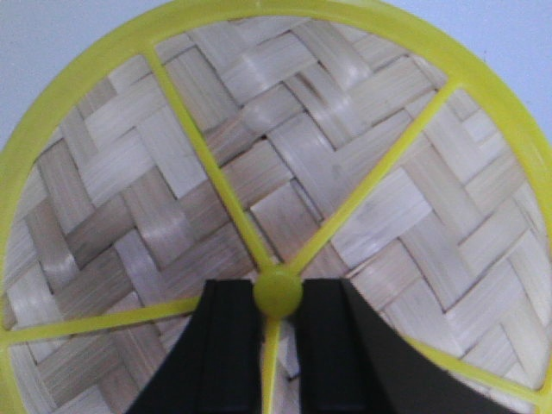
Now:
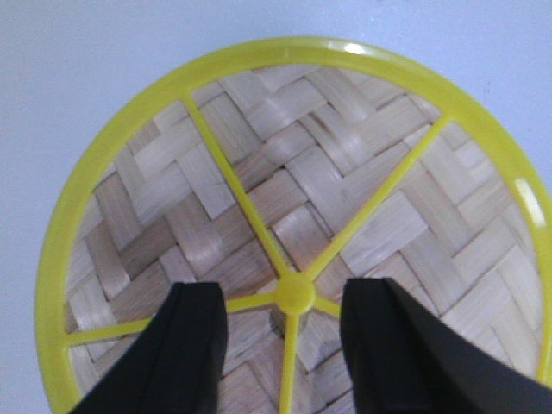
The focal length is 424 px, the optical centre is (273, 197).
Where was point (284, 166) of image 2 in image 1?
[265, 137]
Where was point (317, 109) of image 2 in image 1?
[306, 69]
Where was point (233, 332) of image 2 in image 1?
hidden
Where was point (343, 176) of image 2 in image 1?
[336, 149]
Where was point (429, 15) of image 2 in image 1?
out of view
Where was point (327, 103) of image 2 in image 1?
[317, 62]
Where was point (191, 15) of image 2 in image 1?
out of view
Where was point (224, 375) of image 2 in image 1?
hidden
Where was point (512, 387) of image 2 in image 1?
on the gripper
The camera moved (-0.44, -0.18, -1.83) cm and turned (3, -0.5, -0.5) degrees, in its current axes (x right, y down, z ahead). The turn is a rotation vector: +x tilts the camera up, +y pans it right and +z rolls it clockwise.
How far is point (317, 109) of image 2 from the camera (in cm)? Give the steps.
In image 1: (306, 69)
Lens distortion: small
Without the rotation = (306, 69) rotated by (-3, 0.5, 0.5) degrees = (310, 93)
Parallax in y = 93 - 109 = -16 px
Pixels from centre = 93 - 197 = -104 px
Depth = (focal length · move down - pixels from centre · move ahead) / parallax = (424 · (-0.18) - (-104) · (-1.83)) / (-16) = (-76.32 - 190.32) / (-16) = -266.64 / (-16) = 16.7 cm
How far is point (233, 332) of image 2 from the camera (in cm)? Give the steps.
In image 1: hidden, so can't triangulate
Depth ≈ 14.5 cm
